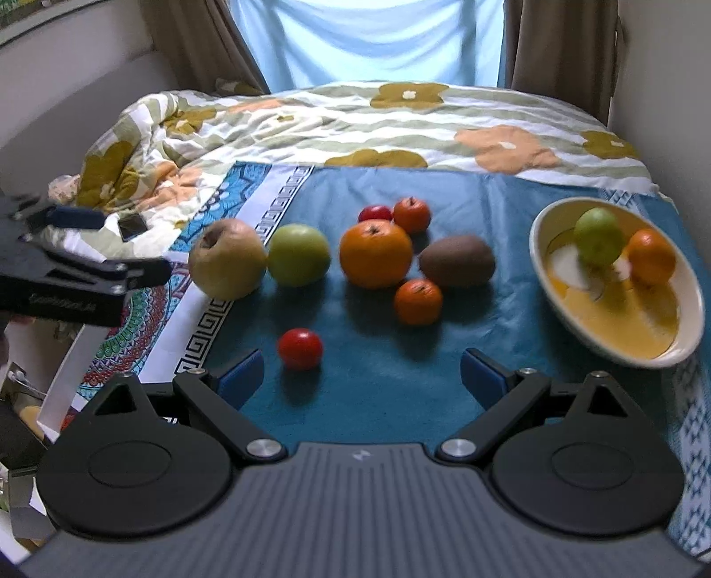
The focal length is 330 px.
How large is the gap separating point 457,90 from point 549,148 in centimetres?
45.9

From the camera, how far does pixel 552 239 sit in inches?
11.27

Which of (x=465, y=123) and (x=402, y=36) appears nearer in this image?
(x=465, y=123)

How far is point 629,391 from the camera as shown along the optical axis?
18.3cm

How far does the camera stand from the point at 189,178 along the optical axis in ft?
2.920

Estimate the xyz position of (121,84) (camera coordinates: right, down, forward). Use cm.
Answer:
(-106.1, -83.9, 100.7)

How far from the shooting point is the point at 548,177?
702 millimetres

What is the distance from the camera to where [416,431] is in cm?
19.9

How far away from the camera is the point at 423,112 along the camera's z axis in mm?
977

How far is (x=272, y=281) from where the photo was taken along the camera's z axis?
30.3 centimetres

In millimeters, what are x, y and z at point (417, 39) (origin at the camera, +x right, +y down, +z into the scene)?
(273, -1097, 1258)

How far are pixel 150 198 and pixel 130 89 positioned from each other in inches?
30.51

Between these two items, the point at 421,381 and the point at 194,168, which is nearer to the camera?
the point at 421,381

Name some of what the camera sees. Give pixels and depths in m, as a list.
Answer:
- yellowish wrinkled apple (226, 265): 0.256 m
- blue drape (369, 40): 1.298 m
- blue cloth (400, 383): 0.225 m
- flowered quilt (356, 119): 1.005 m
- kiwi (457, 261): 0.257 m
- phone (133, 225): 0.753 m

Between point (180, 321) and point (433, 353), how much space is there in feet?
0.753

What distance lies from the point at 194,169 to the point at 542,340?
3.413ft

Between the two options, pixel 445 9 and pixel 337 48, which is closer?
pixel 445 9

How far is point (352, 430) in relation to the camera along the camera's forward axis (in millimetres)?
205
